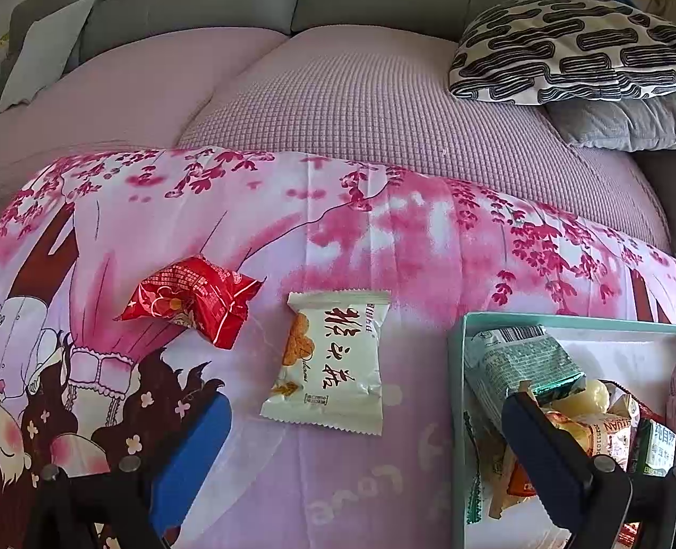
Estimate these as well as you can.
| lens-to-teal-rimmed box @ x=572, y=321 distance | 187mm |
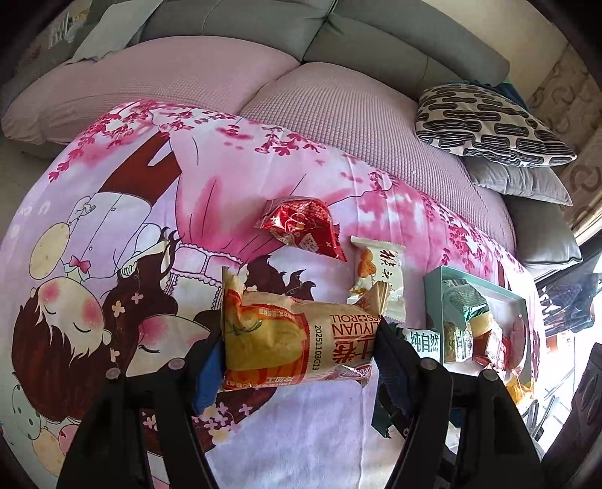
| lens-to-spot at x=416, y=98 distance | 609mm |
